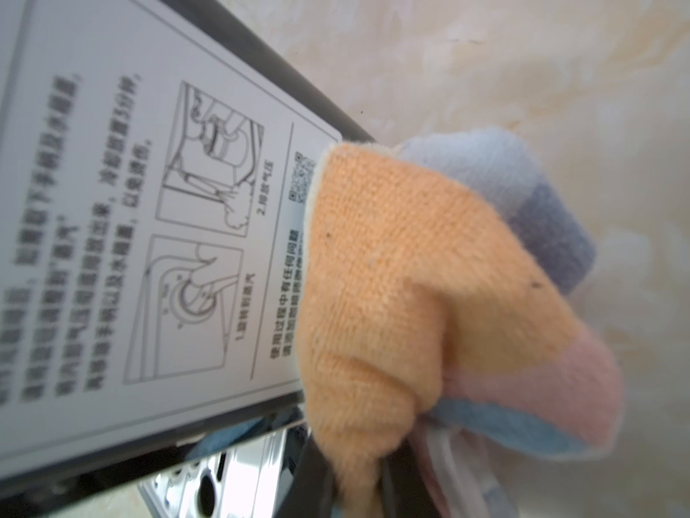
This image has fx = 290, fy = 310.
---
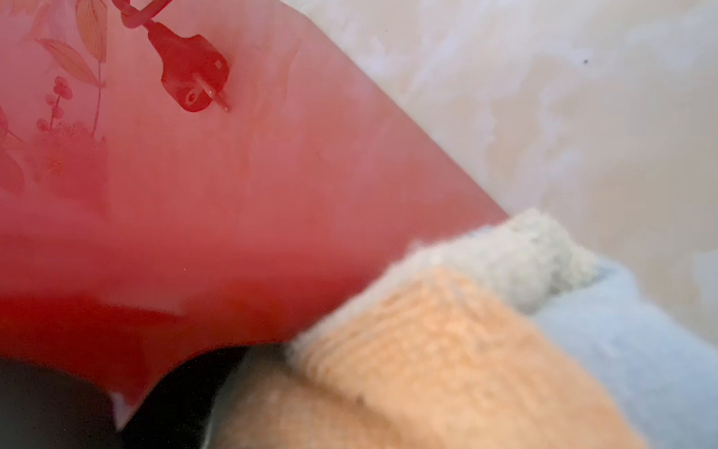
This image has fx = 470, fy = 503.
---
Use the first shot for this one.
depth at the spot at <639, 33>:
90 millimeters.
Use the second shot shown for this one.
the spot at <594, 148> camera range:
159 millimeters.
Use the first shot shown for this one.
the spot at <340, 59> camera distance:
181 millimeters.
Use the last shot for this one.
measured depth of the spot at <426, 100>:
194 millimeters.
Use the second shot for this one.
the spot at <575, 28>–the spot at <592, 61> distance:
12 millimeters.
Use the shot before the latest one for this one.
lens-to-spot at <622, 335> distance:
85 millimeters.
